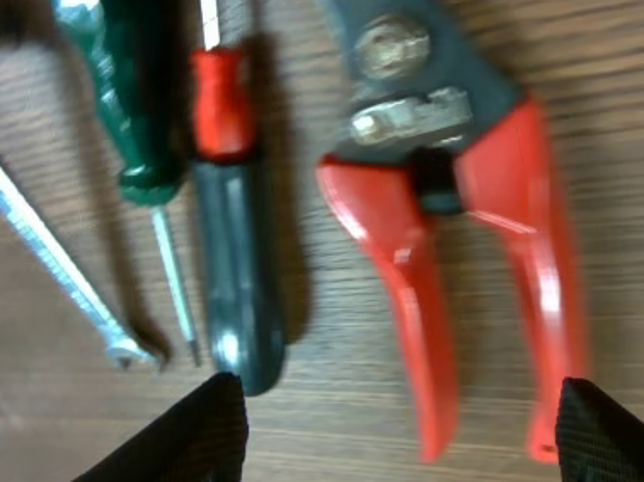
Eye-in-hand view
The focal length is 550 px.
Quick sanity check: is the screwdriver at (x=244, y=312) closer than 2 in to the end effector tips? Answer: No.
